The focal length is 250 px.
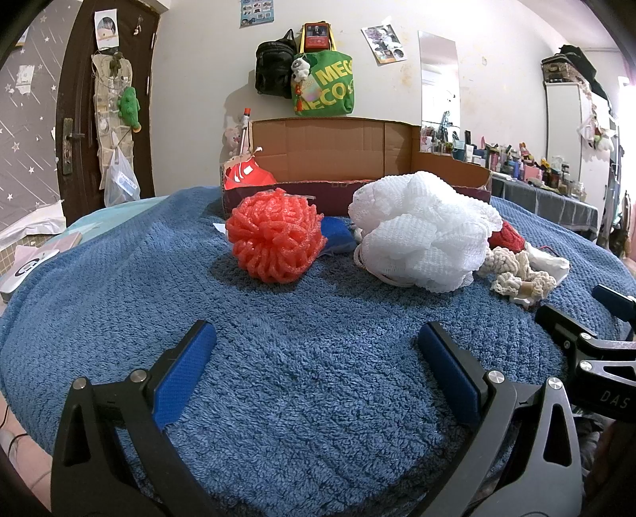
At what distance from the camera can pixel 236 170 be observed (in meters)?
0.320

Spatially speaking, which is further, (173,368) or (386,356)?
(386,356)

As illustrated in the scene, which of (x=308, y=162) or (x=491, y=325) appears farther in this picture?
(x=308, y=162)

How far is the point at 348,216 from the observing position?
0.898 ft

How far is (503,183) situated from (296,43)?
1.241m

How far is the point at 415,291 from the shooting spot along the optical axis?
13.9 cm

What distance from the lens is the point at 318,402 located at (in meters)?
0.076

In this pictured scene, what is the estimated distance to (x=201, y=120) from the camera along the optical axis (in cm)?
120.7

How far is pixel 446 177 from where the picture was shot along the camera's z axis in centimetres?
37.8

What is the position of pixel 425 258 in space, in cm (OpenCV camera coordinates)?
(5.8, 0.3, 12.1)

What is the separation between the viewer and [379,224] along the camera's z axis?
0.133 m

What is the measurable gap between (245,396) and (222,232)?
171mm

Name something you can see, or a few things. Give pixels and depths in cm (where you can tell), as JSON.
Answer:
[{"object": "open cardboard box", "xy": [350, 163], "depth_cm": 49.5}, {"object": "blue towel-covered table", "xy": [302, 377], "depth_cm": 8.6}, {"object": "orange mesh puff", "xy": [275, 235]}, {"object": "door", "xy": [79, 99]}, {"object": "white mesh puff", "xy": [425, 235]}]

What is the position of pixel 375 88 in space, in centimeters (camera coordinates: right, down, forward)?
(35.1, -96.6, 116.4)

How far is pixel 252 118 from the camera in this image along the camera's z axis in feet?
4.027

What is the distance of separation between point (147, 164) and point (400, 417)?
68.12 inches

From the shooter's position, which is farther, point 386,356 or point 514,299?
point 514,299

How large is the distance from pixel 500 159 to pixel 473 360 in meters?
1.688
